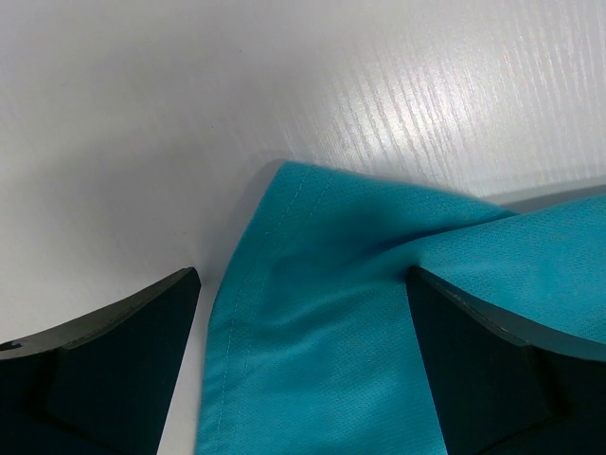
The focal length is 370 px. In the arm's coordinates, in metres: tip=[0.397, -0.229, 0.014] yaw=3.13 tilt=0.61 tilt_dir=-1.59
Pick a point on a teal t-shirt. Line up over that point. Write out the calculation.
Teal t-shirt: at (322, 369)
Spot straight below the gripper: (300, 275)
Error right in the picture ≈ 0.010 m
Error up in the picture ≈ -0.045 m
Picture right, in the arm's axes = (cos(yaw), sin(yaw)) = (cos(3.13), sin(3.13)) = (-1.000, 0.012)
Picture up, in the arm's axes = (-sin(yaw), cos(yaw)) = (-0.012, -1.000)
Move = error right · picture right + error up · picture up = 0.010 · (-1.000, 0.012) + (-0.045) · (-0.012, -1.000) = (-0.009, 0.045) m
Target = tip + move = (0.397, -0.229) + (-0.009, 0.045) = (0.388, -0.184) m
Length of the move = √((-0.009)² + 0.045²) = 0.046 m
Lined up before the move (within 0.02 m)? 0.046 ≥ 0.02, so no
